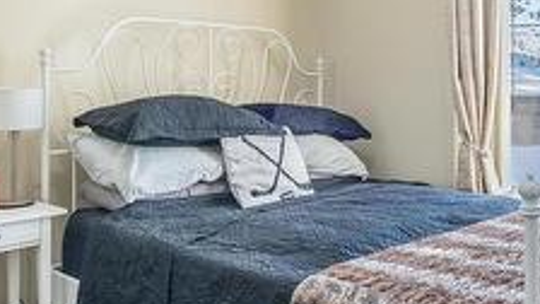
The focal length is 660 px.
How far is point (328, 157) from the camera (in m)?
3.281
